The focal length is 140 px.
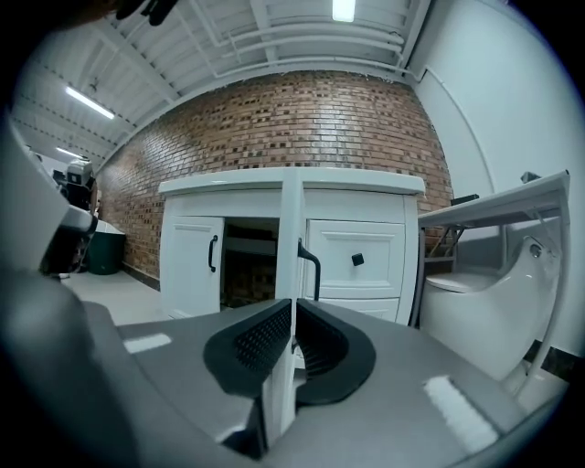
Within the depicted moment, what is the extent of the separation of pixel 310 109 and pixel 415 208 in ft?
3.745

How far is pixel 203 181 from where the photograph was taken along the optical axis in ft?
1.348

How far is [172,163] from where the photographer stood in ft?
3.689

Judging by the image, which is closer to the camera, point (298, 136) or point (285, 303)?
point (285, 303)

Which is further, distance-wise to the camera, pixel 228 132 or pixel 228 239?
pixel 228 132

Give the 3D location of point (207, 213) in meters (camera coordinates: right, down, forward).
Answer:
(-0.310, -0.070, 0.446)

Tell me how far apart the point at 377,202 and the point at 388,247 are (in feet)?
0.433

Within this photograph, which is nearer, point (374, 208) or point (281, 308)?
point (281, 308)

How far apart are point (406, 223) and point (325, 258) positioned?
0.865 feet

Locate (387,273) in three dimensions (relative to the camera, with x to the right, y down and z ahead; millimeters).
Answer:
(264, 115, 338)

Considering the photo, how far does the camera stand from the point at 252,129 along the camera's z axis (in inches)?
38.65

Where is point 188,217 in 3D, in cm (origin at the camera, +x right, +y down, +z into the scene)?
(-40.5, -6.1, 45.8)

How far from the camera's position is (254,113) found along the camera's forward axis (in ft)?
3.272

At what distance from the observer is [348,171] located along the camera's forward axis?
0.347m

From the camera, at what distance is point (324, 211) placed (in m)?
0.382

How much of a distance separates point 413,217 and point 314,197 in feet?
1.013

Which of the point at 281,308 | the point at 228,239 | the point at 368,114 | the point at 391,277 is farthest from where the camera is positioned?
the point at 368,114

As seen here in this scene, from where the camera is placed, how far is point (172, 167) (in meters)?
1.117

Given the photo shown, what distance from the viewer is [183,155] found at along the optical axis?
1.100 meters

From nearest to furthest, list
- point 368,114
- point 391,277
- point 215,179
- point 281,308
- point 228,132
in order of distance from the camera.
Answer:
point 281,308 < point 391,277 < point 215,179 < point 368,114 < point 228,132

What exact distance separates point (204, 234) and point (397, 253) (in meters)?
0.621

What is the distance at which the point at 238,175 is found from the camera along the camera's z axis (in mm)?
392

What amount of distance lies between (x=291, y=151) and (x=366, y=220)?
808 millimetres
